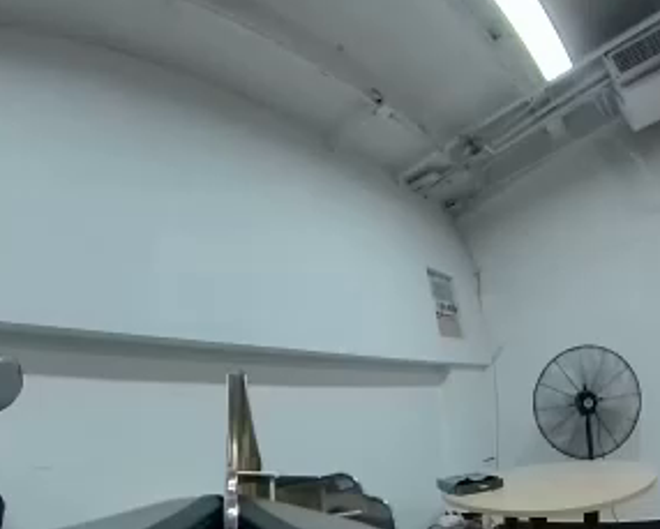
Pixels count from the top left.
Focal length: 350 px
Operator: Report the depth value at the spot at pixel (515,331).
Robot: 10.4 ft
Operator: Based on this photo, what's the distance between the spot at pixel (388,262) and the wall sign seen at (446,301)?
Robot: 2.6 ft
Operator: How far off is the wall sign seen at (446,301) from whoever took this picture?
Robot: 9.9 ft
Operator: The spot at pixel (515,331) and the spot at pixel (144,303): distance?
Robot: 10.4 ft
